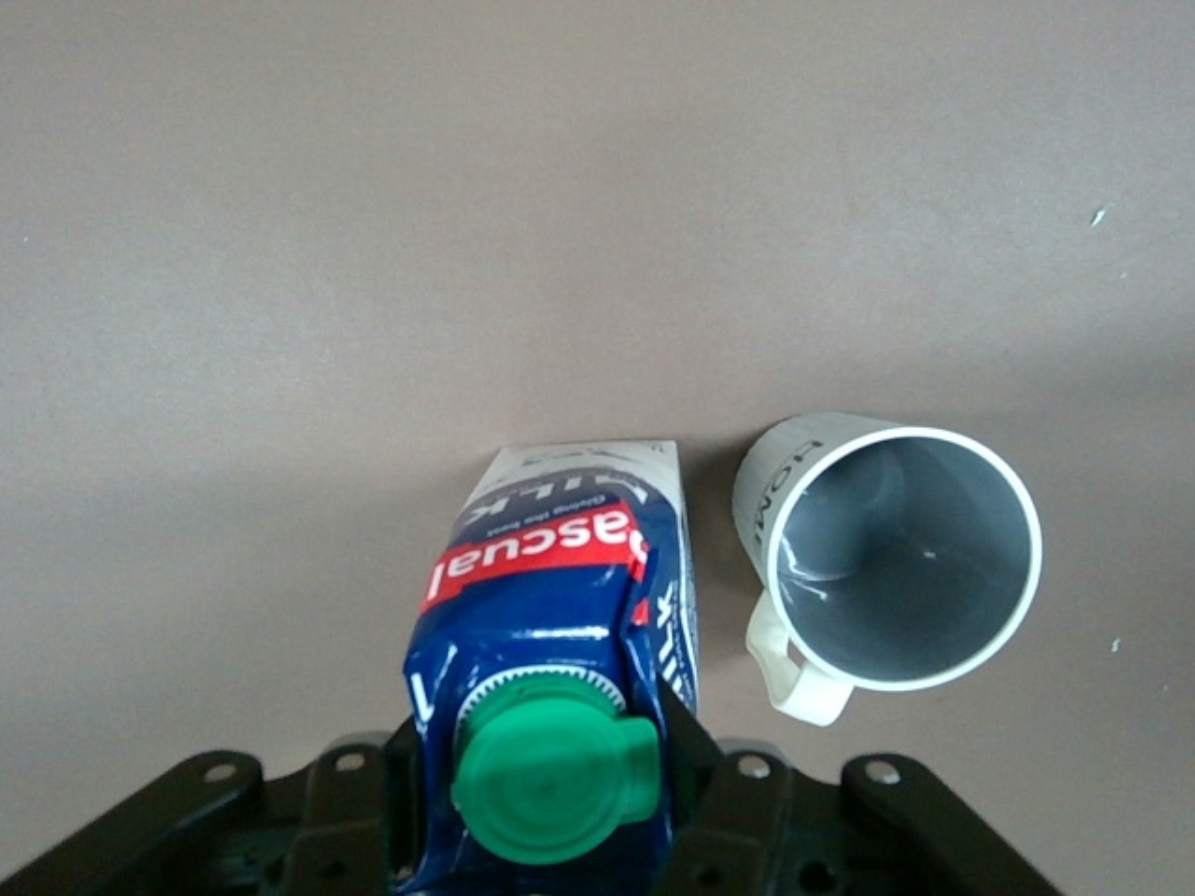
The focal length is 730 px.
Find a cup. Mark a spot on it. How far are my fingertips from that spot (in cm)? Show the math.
Where the fingertips would meet: pixel (558, 729), depth ≈ 16.4 cm
Cup: pixel (889, 536), depth ≈ 30.5 cm
Ahead = object depth - fingertip depth = 30.5 - 16.4 = 14.1 cm
Right of the fingertips ≈ 13.1 cm
Down from the fingertips ≈ -2.8 cm
Total distance = √(ahead² + right² + down²) = √(14.1² + 13.1² + (-2.8)²) = 19.4 cm
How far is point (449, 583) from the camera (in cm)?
14.5
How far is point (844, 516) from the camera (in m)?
0.306
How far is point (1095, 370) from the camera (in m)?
0.299
